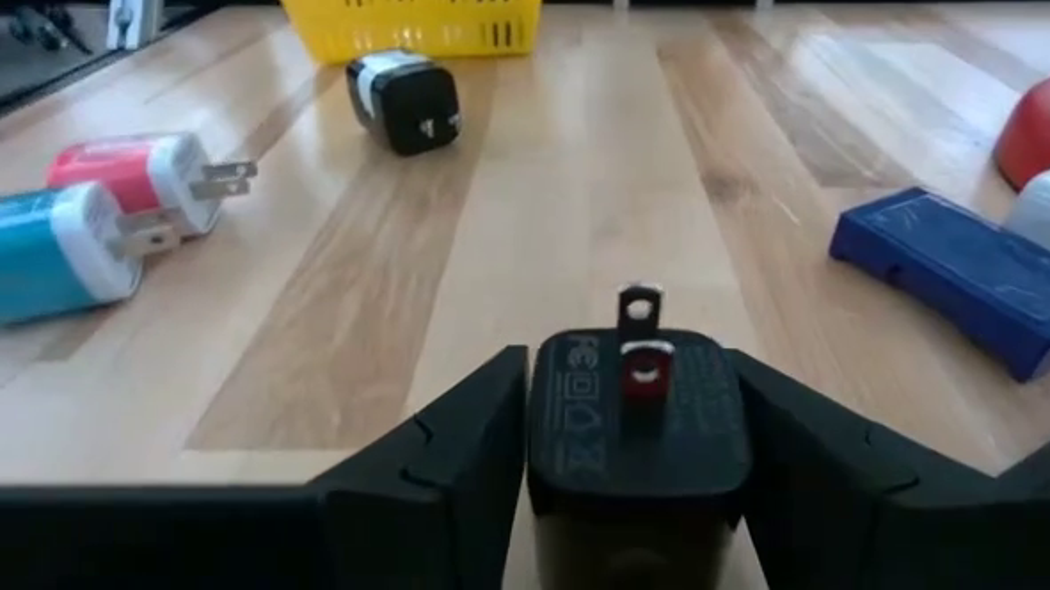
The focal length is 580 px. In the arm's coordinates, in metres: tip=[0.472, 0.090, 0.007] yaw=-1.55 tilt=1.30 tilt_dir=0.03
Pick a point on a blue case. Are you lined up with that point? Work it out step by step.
Blue case: pixel (1036, 308)
Going straight down, the gripper lands at: (625, 373)
Error right in the image ≈ 0.100 m
Error up in the image ≈ 0.027 m
Image right, in the arm's axes = (cos(yaw), sin(yaw)) = (cos(-1.55), sin(-1.55)) = (0.021, -1.000)
Image up, in the arm's axes = (-sin(yaw), cos(yaw)) = (1.000, 0.021)
Move = error right × image right + error up × image up = 0.100 × (0.021, -1.000) + 0.027 × (1.000, 0.021) = (0.029, -0.099) m
New position = tip + move = (0.472, 0.090) + (0.029, -0.099) = (0.501, -0.009) m
Length of the move = √(0.029² + (-0.099)²) = 0.103 m
Lined up (within 0.02 m)? 0.103 ≥ 0.02, so no
